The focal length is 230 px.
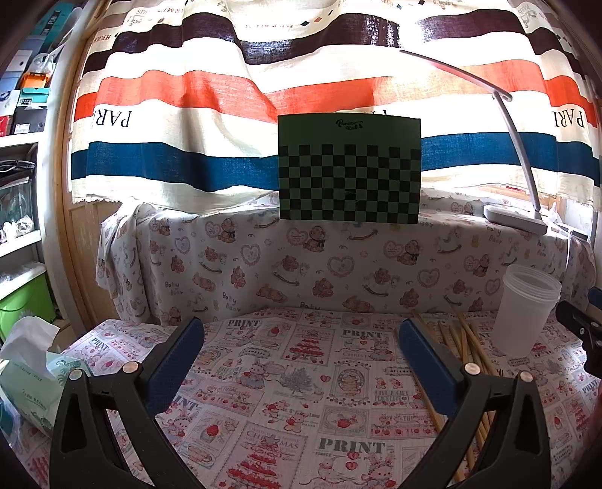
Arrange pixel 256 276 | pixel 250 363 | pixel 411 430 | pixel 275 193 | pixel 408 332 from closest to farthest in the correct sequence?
1. pixel 408 332
2. pixel 411 430
3. pixel 250 363
4. pixel 256 276
5. pixel 275 193

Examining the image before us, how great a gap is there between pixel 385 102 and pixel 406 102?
1.62 inches

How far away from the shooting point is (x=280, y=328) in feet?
0.987

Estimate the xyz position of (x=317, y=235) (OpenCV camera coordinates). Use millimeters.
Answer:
(25, -22, 311)

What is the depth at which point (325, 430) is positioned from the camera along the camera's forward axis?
15.2 cm

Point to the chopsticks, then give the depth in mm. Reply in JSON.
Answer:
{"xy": [462, 345], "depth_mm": 230}

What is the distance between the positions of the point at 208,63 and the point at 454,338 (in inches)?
21.09

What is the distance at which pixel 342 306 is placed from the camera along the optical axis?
338mm

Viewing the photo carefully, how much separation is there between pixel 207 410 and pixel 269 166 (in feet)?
1.100

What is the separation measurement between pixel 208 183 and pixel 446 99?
0.460 meters

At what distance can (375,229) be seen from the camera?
0.291m

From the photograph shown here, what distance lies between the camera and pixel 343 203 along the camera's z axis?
268mm

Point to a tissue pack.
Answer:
(29, 376)

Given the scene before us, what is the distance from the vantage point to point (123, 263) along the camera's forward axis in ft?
1.171

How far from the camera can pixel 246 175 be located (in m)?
0.343

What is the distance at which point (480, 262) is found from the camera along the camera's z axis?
10.77 inches

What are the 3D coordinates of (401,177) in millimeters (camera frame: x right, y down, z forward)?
(120, -87, 244)

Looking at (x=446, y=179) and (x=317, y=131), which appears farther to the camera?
(x=446, y=179)

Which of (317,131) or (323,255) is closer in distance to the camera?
(317,131)
